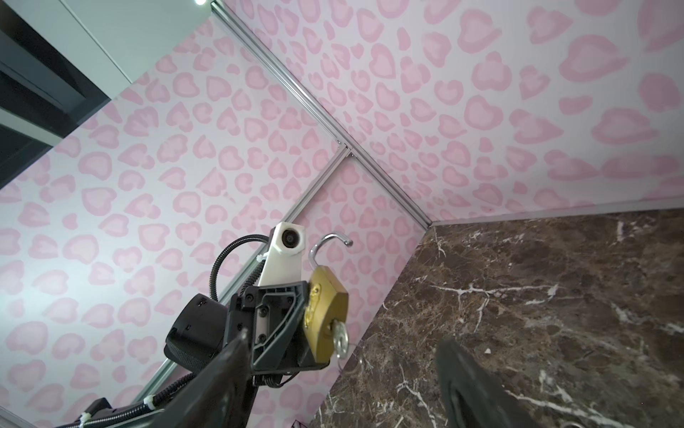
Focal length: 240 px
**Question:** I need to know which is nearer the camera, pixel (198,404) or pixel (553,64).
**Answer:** Pixel (198,404)

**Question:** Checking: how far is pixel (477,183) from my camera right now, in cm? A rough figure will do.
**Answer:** 61 cm

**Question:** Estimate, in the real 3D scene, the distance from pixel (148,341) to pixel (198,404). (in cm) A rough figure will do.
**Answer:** 77 cm

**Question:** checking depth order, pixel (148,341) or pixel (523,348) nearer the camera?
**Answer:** Pixel (523,348)

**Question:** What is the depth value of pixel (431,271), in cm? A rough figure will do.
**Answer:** 67 cm

